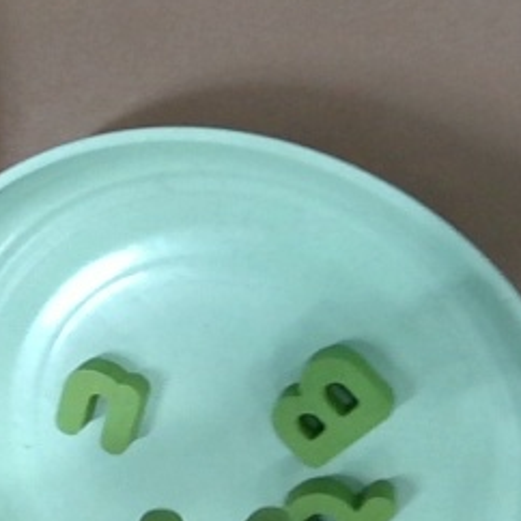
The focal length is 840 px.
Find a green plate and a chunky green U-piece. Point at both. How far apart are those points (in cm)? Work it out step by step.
Green plate: pixel (192, 257), depth ≈ 22.6 cm
Chunky green U-piece: pixel (97, 379), depth ≈ 23.8 cm
Gap in the image plane ≈ 4.5 cm
Depth gap = 23.8 - 22.6 = 1.2 cm
Total distance = √(gap in the image plane² + depth gap²) = √(4.5² + 1.2²) = 4.7 cm
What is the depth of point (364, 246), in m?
0.210
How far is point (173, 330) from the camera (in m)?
0.236
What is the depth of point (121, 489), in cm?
25.8
